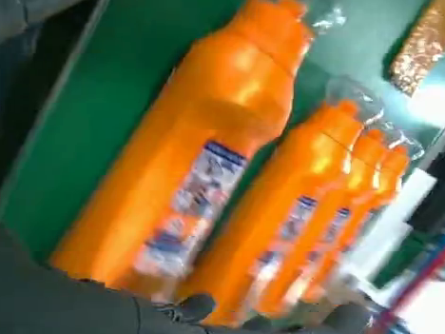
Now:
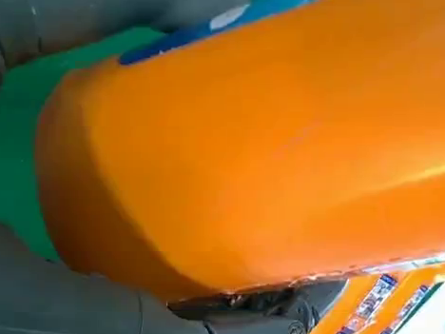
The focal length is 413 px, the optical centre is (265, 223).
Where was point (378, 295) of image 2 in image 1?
[339, 226]
